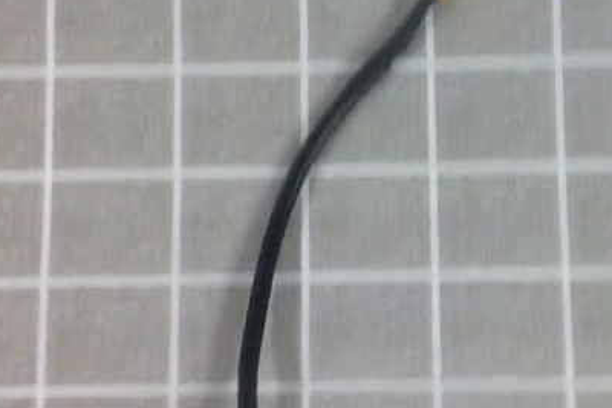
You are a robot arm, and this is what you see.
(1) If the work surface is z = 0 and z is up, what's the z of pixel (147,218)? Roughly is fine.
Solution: About 0 mm.
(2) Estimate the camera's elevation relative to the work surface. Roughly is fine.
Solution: About 347 mm.
